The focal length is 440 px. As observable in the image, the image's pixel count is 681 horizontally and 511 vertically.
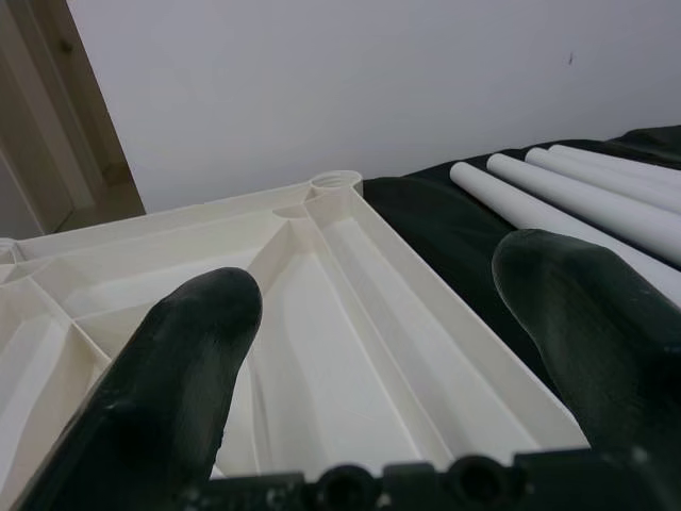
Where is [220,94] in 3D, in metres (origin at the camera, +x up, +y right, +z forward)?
(0.180, -0.140, 0.489)

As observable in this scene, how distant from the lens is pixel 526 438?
0.215 m

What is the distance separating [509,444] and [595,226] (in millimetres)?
250

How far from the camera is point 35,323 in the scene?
0.991ft

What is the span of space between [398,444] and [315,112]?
0.424 metres

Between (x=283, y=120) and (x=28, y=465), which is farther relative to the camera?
(x=283, y=120)

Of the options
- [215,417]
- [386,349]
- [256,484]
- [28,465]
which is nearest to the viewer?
[256,484]

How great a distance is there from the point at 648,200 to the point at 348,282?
272mm

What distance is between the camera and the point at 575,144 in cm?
60.4

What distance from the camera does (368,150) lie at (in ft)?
1.888

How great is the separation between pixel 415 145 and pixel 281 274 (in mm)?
321

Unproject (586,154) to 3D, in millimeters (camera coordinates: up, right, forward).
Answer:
(116, 283, 507)

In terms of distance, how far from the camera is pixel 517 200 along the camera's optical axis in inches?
16.43

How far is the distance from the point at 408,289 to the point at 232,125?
30.7 centimetres

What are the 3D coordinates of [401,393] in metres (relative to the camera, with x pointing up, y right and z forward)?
(-0.074, 0.030, 0.230)

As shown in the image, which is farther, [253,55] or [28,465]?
[253,55]

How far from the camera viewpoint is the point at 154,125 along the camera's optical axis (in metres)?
0.483

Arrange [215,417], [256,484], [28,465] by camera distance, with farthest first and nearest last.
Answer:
[28,465], [215,417], [256,484]

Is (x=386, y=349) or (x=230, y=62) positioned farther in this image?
(x=230, y=62)

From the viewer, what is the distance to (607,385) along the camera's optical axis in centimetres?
6.8

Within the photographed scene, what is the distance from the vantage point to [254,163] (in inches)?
21.10

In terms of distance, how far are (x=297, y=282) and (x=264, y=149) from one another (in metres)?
0.245

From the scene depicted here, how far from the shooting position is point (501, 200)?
43.2 cm
